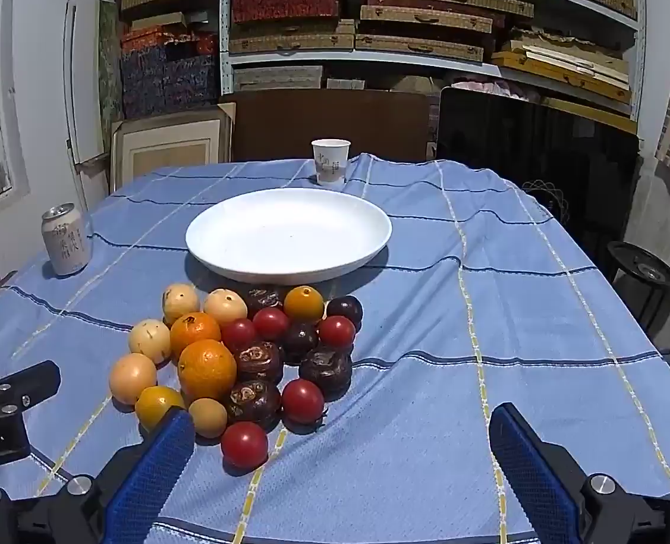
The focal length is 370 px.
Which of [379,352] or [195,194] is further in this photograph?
[195,194]

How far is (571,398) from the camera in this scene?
0.251 m

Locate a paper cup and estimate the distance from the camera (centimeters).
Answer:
[329, 160], 66.4 centimeters

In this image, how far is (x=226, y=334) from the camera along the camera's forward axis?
296 millimetres

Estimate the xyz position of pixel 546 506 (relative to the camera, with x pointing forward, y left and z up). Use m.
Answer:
(0.061, -0.049, -0.053)

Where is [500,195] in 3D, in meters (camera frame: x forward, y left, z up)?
(0.662, -0.324, 0.156)

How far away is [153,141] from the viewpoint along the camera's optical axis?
1.465 m

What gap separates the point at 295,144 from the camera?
58.65 inches

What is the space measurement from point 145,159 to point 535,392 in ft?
5.681

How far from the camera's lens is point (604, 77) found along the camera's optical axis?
3.714ft

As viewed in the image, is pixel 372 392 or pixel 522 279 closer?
pixel 372 392

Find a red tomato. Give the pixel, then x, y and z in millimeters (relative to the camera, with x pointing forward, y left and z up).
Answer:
(244, 444), at (203, 57, -105)

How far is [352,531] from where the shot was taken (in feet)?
0.558

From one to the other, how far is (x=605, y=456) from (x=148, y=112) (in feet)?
6.586

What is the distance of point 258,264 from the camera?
42.0 cm

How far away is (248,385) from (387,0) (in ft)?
5.152

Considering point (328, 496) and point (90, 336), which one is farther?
point (90, 336)

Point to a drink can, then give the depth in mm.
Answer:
(65,239), 395 mm

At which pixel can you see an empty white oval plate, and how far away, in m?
[289, 236], 0.483 m

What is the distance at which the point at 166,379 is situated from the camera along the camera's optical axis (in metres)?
0.272

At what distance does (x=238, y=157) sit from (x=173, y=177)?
0.799 m
